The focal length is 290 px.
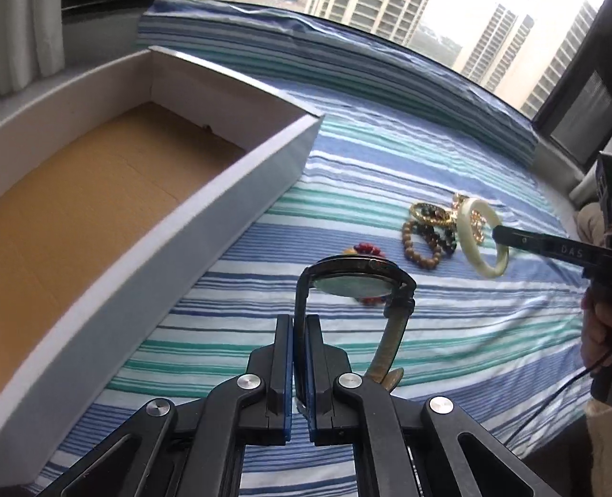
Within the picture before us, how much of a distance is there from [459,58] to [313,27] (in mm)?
499

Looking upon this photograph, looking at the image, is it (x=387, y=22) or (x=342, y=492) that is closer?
(x=342, y=492)

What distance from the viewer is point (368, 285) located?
12.8 centimetres

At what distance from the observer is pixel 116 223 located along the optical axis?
0.881ft

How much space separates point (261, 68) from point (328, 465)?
26.82 inches

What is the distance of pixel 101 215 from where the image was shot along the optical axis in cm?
26.7

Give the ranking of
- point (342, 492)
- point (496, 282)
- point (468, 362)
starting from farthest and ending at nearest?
point (496, 282) > point (468, 362) > point (342, 492)

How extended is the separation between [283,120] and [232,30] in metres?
0.36

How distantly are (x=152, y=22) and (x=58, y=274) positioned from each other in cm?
56.6

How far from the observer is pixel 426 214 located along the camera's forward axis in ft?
1.32

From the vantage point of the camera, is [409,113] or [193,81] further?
[409,113]

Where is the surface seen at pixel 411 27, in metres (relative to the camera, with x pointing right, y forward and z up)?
(0.306, 0.620, 0.627)

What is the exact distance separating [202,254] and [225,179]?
70 mm

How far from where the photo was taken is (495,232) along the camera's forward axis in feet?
0.82

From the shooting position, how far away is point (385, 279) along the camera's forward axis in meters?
0.12

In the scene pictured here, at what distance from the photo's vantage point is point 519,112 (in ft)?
2.54

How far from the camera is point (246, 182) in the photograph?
9.33 inches

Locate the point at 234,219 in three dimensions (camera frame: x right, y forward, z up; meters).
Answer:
(-0.066, 0.264, 0.027)

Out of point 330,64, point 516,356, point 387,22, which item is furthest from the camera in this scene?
point 387,22

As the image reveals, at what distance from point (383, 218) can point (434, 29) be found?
0.69m

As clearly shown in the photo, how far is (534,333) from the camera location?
1.187 ft

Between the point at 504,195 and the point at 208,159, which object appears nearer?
the point at 208,159

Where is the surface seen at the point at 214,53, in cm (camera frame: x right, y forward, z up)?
(-19.2, 50.9, 41.9)
